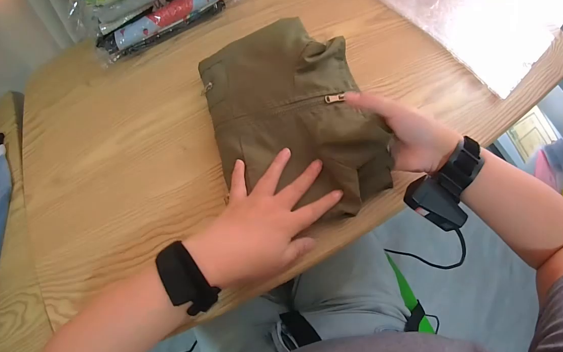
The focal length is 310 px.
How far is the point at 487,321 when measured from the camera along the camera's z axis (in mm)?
919

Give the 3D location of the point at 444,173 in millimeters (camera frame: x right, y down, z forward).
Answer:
(166, -1, 288)

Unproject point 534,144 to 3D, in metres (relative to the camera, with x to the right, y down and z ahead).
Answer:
(1.085, -0.113, 1.010)

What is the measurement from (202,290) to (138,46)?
42.1cm

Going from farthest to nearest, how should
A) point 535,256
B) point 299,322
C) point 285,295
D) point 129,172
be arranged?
point 285,295 > point 299,322 > point 129,172 > point 535,256

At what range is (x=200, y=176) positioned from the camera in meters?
0.38

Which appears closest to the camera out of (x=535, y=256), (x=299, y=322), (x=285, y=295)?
(x=535, y=256)

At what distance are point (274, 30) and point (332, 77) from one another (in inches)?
4.10

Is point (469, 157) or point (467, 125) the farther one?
point (467, 125)

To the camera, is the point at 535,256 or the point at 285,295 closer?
the point at 535,256

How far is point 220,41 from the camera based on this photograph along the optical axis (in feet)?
1.54

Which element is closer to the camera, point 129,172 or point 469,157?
point 469,157

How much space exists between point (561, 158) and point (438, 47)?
104.3 centimetres

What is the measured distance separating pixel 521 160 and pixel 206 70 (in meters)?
1.23

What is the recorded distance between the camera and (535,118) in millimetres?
1039

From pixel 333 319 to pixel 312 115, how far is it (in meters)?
0.30

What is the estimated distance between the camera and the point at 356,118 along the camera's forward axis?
0.34 m

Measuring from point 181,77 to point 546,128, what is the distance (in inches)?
58.28

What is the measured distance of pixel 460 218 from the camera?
28.3 cm

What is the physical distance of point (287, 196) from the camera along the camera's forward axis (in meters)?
0.33

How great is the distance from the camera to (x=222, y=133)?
369mm

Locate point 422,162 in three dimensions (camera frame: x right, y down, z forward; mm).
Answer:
(150, -13, 308)

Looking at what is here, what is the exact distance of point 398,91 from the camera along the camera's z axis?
42.0 cm
